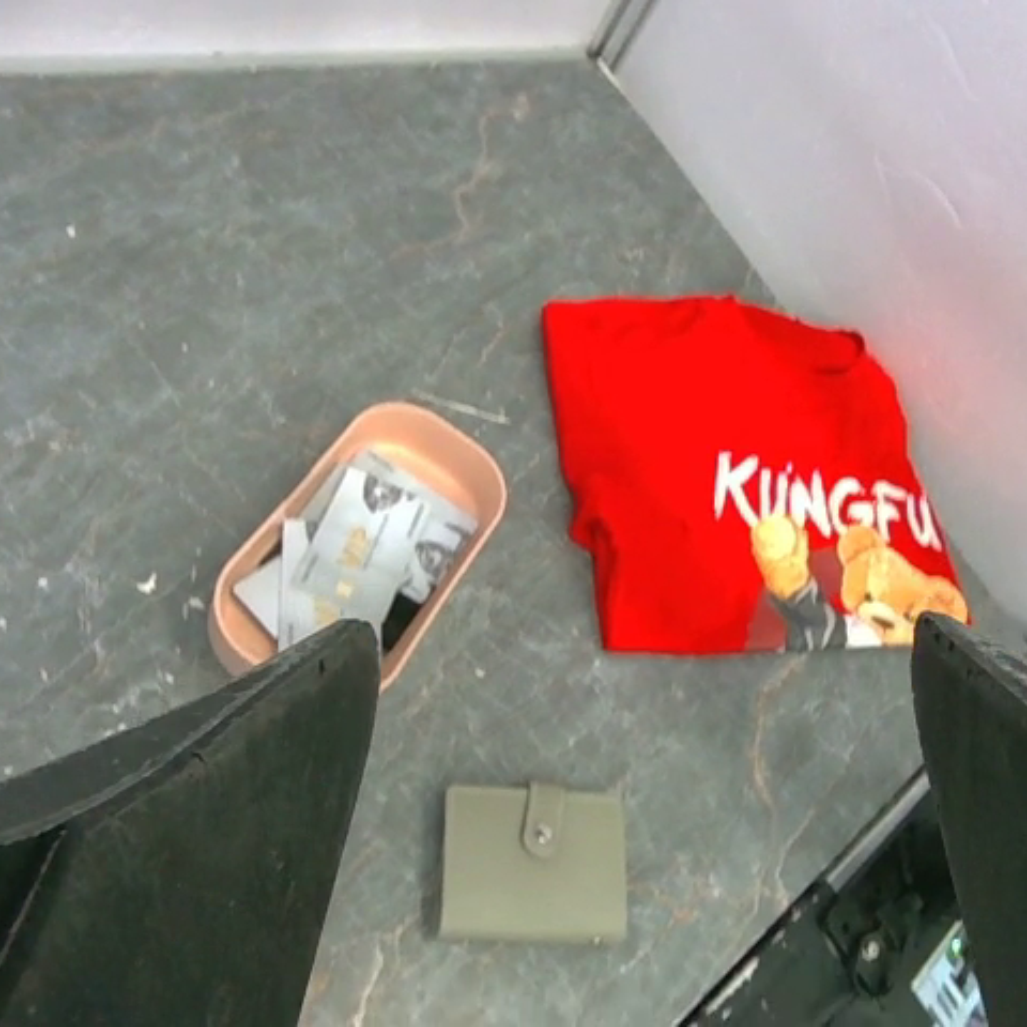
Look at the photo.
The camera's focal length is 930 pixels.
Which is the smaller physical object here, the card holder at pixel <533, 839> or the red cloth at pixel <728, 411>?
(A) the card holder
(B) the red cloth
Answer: (A) the card holder
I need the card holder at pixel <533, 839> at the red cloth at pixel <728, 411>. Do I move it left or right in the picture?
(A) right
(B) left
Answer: (A) right
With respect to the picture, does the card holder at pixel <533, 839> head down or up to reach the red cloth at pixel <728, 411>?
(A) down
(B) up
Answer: (B) up
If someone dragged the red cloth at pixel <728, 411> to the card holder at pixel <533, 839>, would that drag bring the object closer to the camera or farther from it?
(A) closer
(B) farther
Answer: (A) closer
